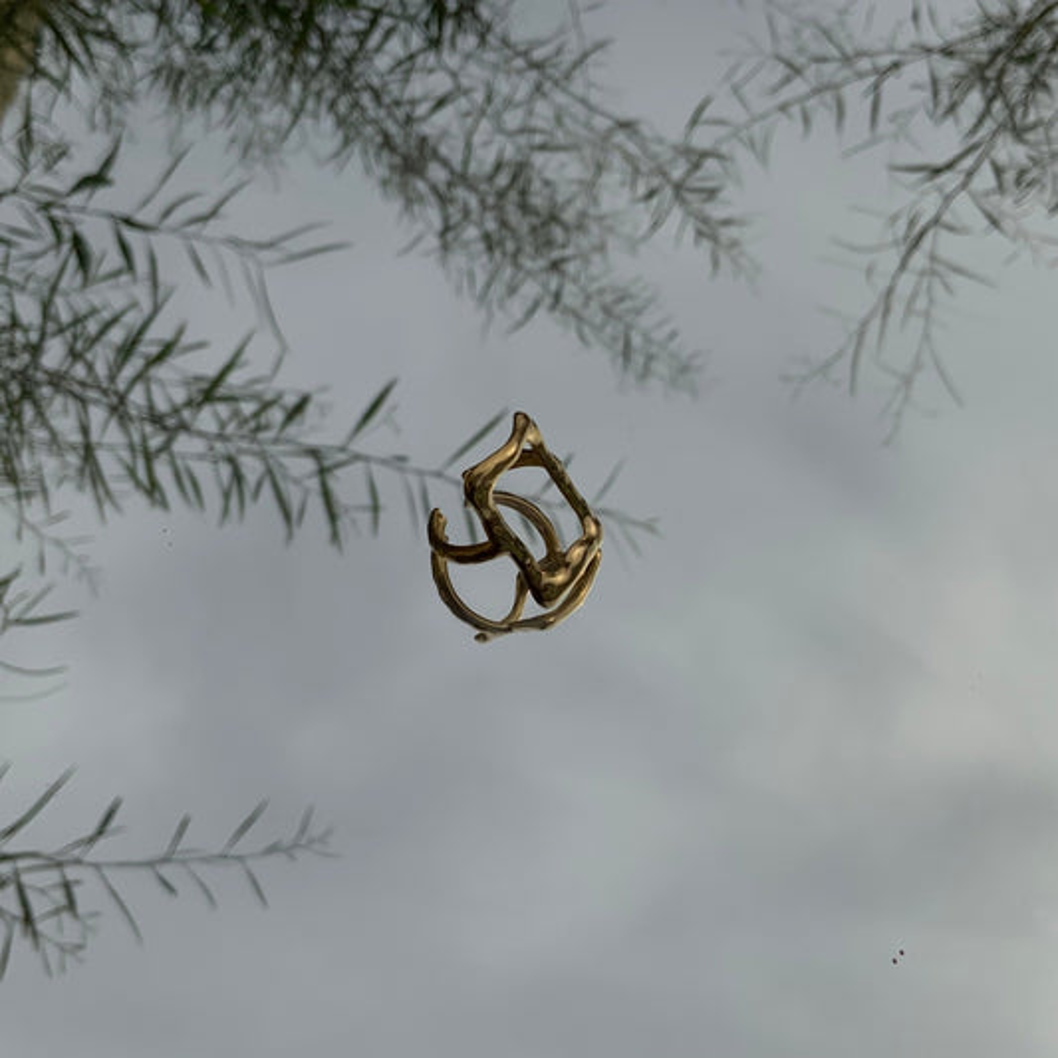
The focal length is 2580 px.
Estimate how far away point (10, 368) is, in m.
0.37
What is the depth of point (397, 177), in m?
0.44
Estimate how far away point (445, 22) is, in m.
0.41
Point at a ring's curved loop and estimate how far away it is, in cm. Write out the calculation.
Location: (501, 538)
Edge pixels: (515, 413), (525, 628)
Apparent size = sqrt((525 - 515)**2 + (628 - 413)**2) = 215 px
Physical size ~ 2.8 cm
Distance = focal length * physical size / apparent size = 2580 * 2.8 / 215 = 33.6 cm
